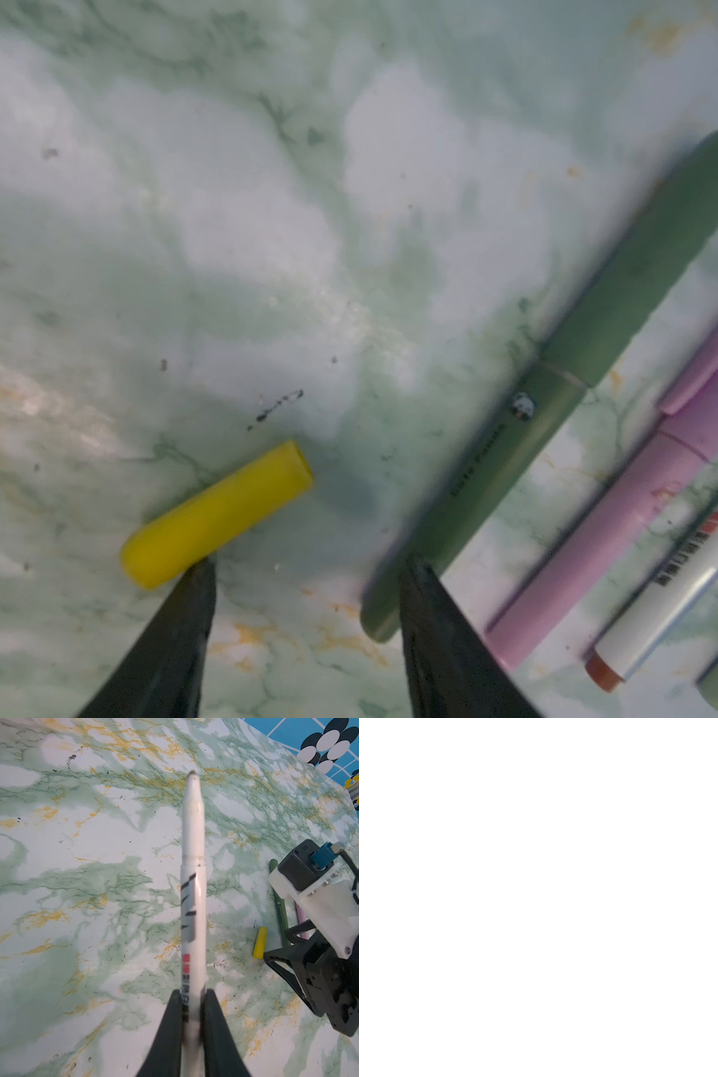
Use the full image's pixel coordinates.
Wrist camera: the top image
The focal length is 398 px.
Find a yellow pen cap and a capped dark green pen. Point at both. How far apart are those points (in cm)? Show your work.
Yellow pen cap: at (218, 516), depth ≈ 8.7 cm
Capped dark green pen: at (570, 385), depth ≈ 9.3 cm
Gap across the image ≈ 8.4 cm
Depth gap = 9.3 − 8.7 = 0.6 cm
Total distance = √(gap across the image² + depth gap²) = √(8.4² + 0.6²) = 8.4 cm
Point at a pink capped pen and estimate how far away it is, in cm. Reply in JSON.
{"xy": [693, 460], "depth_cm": 10.6}
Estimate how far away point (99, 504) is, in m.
0.088
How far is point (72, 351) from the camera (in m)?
0.078
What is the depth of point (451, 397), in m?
0.099
